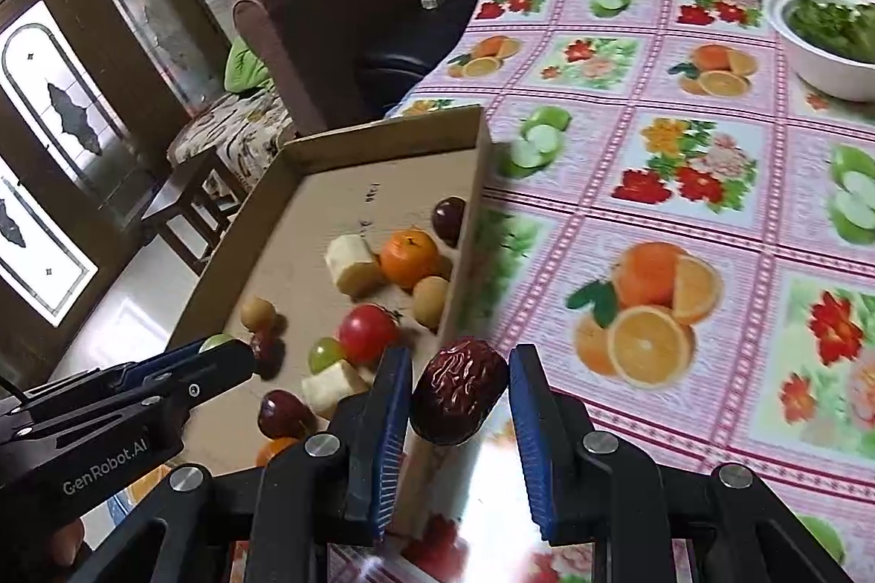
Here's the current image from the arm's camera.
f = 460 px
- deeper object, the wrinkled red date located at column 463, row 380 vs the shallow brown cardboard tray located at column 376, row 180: shallow brown cardboard tray
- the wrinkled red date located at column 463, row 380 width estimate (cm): 2.1
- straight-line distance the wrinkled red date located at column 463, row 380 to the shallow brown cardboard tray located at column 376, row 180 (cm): 28.9
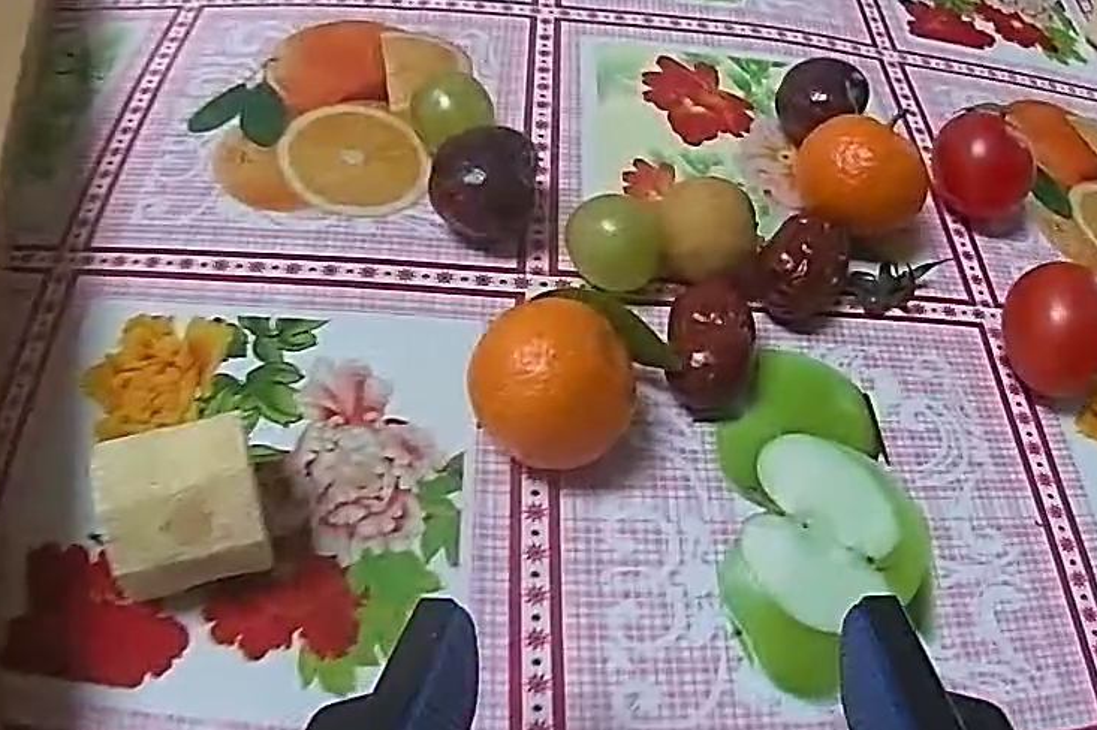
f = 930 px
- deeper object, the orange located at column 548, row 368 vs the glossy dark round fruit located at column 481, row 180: glossy dark round fruit
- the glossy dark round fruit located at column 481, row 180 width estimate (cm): 2.6
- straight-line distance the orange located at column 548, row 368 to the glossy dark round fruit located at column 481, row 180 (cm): 6.4
